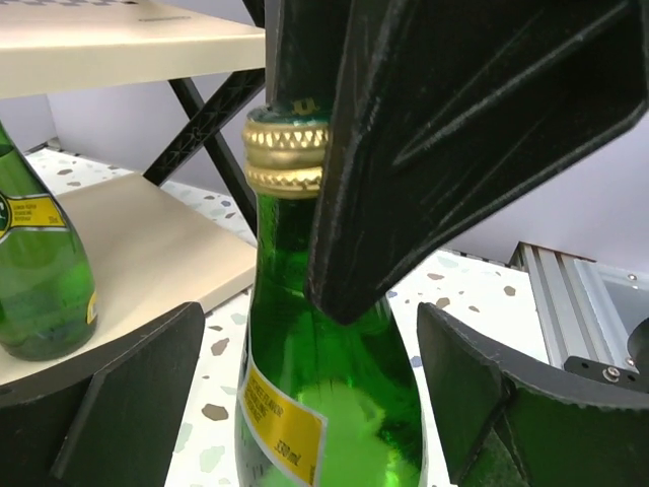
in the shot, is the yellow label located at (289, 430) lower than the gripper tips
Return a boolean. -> True.
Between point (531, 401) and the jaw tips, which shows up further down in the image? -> Point (531, 401) is further down in the image.
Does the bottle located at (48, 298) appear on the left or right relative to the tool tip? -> For the bottle located at (48, 298), it's left.
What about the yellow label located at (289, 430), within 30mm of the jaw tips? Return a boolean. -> false
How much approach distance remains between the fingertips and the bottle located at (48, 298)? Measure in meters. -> The bottle located at (48, 298) is 0.066m ahead.
